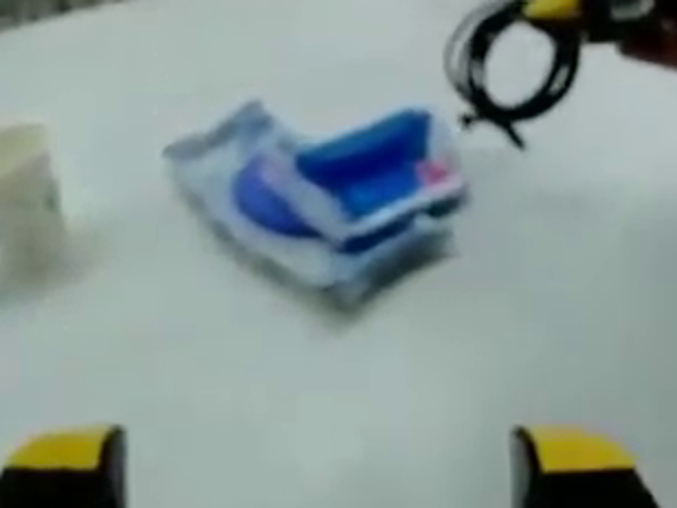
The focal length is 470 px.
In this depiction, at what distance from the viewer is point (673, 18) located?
8.73 inches

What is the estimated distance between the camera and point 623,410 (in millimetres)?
224

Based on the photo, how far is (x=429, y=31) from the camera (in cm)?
72.2

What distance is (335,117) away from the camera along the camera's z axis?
44.7 centimetres

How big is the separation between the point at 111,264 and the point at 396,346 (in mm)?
187

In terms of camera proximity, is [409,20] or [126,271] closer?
[126,271]

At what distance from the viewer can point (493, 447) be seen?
0.21m

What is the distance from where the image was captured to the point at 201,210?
0.33 m

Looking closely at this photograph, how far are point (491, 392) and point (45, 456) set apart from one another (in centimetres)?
21.2

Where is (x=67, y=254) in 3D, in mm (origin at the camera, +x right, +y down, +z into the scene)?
(-186, 1, 283)

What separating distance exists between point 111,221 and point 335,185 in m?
0.16

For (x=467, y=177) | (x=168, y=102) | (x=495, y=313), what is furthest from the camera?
(x=168, y=102)

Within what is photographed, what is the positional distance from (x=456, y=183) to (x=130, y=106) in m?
0.34

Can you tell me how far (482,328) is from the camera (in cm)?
26.6

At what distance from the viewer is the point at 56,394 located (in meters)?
0.21

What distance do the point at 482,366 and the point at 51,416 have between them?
232 mm

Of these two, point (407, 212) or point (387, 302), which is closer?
point (387, 302)

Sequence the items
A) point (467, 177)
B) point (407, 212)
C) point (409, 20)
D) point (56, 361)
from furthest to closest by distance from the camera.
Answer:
point (409, 20) → point (467, 177) → point (407, 212) → point (56, 361)

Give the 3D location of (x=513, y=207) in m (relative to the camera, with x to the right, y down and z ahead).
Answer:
(0.141, -0.036, 0.359)

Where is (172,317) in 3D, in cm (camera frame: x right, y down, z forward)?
(-9.5, 3.7, 25.5)

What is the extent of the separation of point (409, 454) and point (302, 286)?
120 millimetres

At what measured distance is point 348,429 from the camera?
0.21 m
